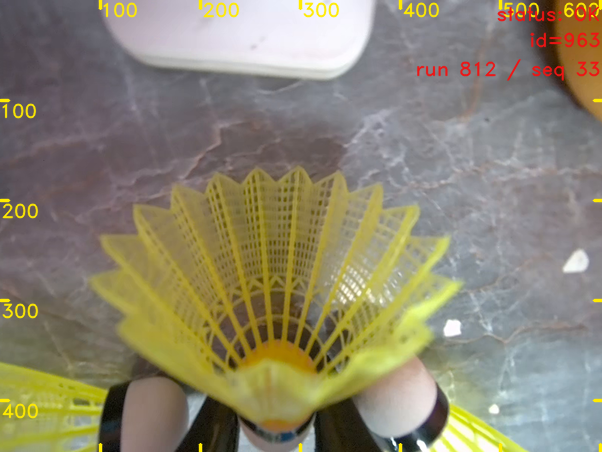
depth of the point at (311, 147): 8.1 centimetres
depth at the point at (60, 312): 8.3 centimetres
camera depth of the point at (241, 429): 7.6 centimetres
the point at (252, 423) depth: 7.3 centimetres
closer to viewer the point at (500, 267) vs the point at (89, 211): the point at (89, 211)
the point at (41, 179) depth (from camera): 7.2 centimetres
